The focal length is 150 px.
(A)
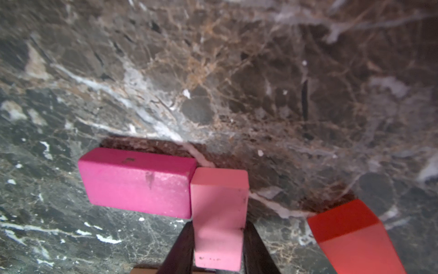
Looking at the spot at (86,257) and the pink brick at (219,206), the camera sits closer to the pink brick at (219,206).
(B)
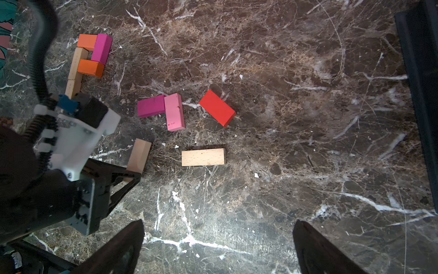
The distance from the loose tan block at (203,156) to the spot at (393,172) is 25.9 centimetres.
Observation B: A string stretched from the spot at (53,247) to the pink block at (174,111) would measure 40.6 centimetres.
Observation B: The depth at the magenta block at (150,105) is 29.3 centimetres.
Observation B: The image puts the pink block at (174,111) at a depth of 27.8 centimetres.
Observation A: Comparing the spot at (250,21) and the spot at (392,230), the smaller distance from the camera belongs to the spot at (250,21).
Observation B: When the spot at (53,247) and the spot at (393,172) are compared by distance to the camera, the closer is the spot at (393,172).
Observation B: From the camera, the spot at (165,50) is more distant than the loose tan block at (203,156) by 6.0 centimetres.
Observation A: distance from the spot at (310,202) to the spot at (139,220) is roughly 11.5 centimetres
